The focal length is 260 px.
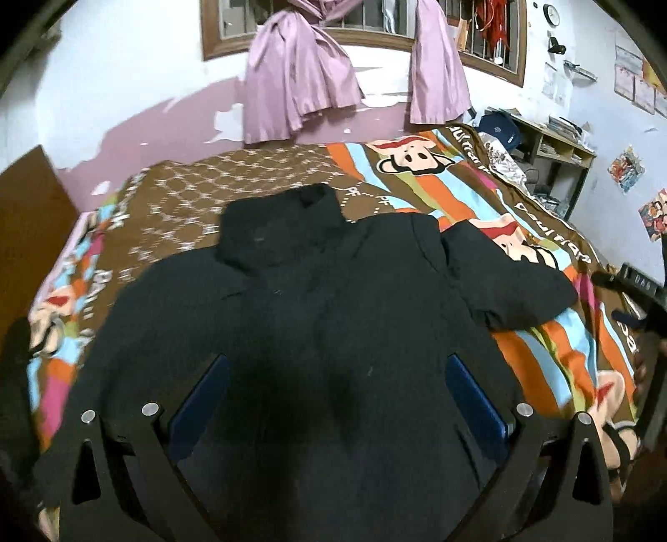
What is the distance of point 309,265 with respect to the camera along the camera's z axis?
32.2 cm

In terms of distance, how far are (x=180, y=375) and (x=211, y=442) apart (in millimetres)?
74

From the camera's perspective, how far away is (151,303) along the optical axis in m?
0.245

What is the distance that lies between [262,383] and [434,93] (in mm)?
1194

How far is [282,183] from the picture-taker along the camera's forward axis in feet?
1.721

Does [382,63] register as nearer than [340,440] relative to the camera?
No

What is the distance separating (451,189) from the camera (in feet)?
2.181

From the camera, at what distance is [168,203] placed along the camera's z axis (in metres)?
0.536

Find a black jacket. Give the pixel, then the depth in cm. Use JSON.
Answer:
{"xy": [317, 316], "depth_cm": 26.6}

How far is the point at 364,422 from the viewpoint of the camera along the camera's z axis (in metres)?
0.182

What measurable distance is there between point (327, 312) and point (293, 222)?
5.73 inches

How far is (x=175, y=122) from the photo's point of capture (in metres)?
0.702

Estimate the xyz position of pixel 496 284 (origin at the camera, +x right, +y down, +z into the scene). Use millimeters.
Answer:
(197, 5, 271)

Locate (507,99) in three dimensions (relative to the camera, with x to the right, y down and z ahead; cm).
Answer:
(98.3, -103.9, 93.3)

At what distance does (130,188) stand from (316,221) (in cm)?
68.0

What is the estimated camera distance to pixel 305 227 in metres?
0.342

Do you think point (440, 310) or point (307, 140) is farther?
point (307, 140)

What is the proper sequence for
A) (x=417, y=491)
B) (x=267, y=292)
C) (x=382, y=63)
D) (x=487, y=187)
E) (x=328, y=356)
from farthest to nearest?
(x=382, y=63)
(x=487, y=187)
(x=267, y=292)
(x=328, y=356)
(x=417, y=491)
